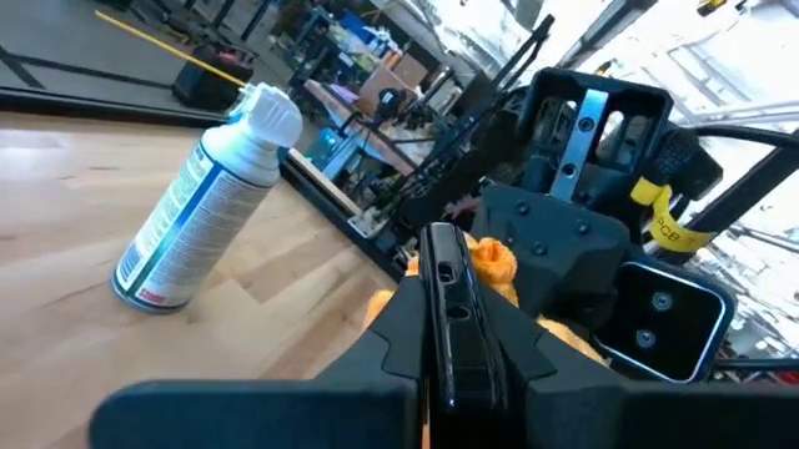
[INFO] width (the spray can): 2.4 inches
[INFO] the spray can distance from lens: 12.1 inches
